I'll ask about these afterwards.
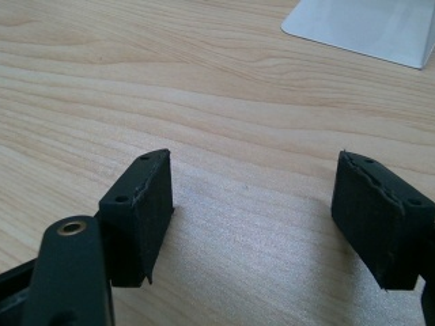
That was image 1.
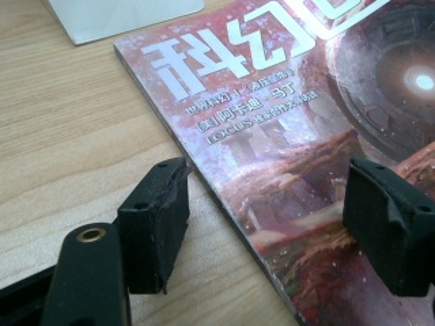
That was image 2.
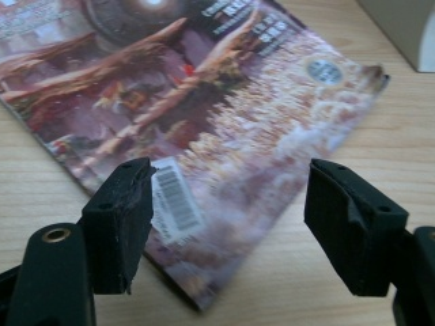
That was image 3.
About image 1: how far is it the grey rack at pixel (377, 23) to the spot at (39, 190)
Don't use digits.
Twenty-one centimetres.
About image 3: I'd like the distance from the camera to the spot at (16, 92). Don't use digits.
Fifteen centimetres.
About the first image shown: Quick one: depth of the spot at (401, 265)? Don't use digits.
Seven centimetres.
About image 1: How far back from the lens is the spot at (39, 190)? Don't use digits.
Eleven centimetres.
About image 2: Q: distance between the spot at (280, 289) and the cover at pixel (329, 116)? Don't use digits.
Seven centimetres.
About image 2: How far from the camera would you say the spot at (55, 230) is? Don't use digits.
Ten centimetres.
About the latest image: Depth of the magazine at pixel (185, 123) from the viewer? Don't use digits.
Sixteen centimetres.
